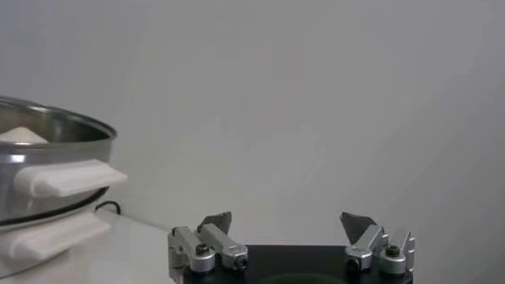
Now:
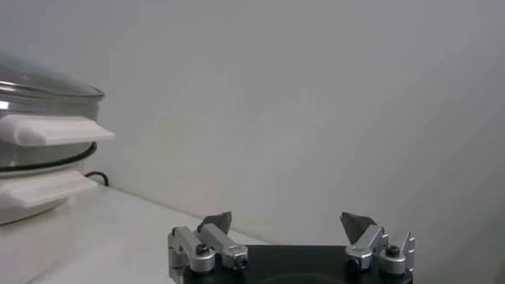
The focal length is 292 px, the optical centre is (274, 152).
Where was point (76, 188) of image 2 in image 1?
[91, 233]
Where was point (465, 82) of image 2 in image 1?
[478, 104]
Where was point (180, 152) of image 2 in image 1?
[191, 179]
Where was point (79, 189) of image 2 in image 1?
[94, 233]
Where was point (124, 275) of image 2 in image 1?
out of view
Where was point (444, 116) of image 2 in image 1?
[459, 138]
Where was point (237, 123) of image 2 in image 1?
[247, 149]
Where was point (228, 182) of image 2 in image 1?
[239, 209]
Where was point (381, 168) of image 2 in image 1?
[395, 192]
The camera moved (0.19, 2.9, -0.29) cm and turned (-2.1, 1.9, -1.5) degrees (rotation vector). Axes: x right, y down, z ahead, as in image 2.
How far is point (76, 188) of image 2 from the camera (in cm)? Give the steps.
Same point in image 1: (91, 233)
Lens distortion: small
Without the rotation = (91, 233) rotated by (2.1, -1.9, 1.5) degrees = (77, 218)
Shift in y = 218 - 188 = 30 px
Pixels from centre = 218 - 152 = 66 px
Depth = (focal length * move down - pixels from centre * move ahead) / shift = (292 * 2.9 - 66 * (-0.29)) / 30 = (846.8 - (-19.14)) / 30 = 865.94 / 30 = 28.9 cm
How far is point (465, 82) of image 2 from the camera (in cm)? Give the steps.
Same point in image 1: (478, 104)
Lens distortion: small
Without the rotation = (478, 104) rotated by (2.1, -1.9, 1.5) degrees = (466, 99)
Shift in y = 99 - 82 = 17 px
Pixels from centre = 99 - 152 = -53 px
Depth = (focal length * move down - pixels from centre * move ahead) / shift = (292 * 2.9 - (-53) * (-0.29)) / 17 = (846.8 - 15.37) / 17 = 831.43 / 17 = 48.9 cm
